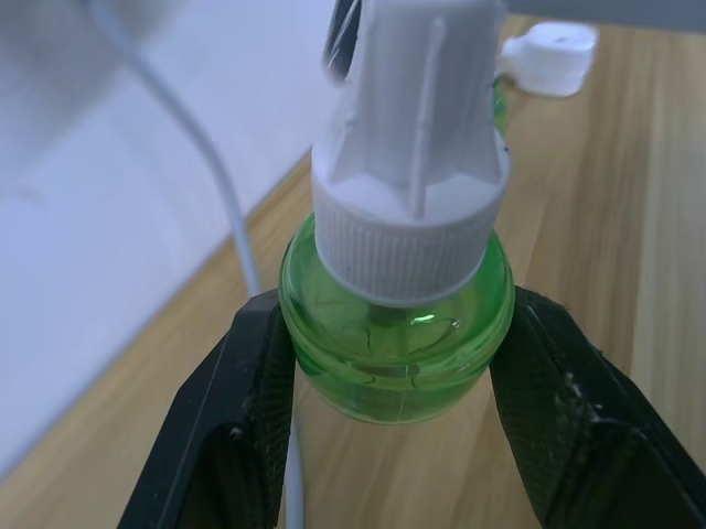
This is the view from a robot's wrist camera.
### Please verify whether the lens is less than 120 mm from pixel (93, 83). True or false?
false

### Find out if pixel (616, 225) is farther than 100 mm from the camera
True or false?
true

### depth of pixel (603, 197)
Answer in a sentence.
I'd say 298 mm.

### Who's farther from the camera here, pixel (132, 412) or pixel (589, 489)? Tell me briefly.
pixel (132, 412)

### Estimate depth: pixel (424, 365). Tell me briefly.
Roughly 69 mm.

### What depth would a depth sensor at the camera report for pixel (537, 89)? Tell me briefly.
Looks like 401 mm.

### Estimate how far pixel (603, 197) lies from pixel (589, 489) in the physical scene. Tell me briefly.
Roughly 287 mm.

